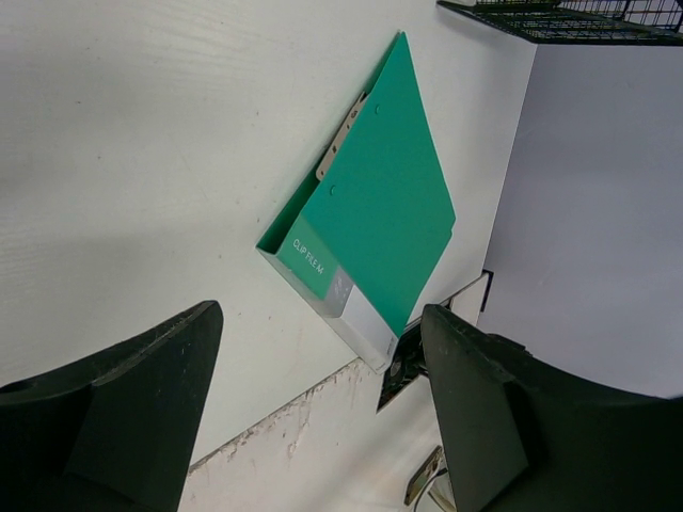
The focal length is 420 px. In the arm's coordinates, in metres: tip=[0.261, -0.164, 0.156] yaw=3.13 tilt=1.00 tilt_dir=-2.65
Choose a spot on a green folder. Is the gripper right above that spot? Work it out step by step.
Green folder: at (364, 232)
Going straight down, the gripper lands at: (119, 224)
Offset right in the picture ≈ 0.218 m
Offset up in the picture ≈ -0.072 m
Picture right, in the arm's axes = (cos(yaw), sin(yaw)) = (cos(3.13), sin(3.13)) = (-1.000, 0.012)
Picture up, in the arm's axes = (-sin(yaw), cos(yaw)) = (-0.012, -1.000)
Move = offset right × picture right + offset up × picture up = 0.218 × (-1.000, 0.012) + (-0.072) × (-0.012, -1.000) = (-0.217, 0.075) m
New position = tip + move = (0.261, -0.164) + (-0.217, 0.075) = (0.044, -0.089) m
Distance to move = √((-0.217)² + 0.075²) = 0.230 m
Lined up (within 0.02 m)? 0.230 ≥ 0.02, so no
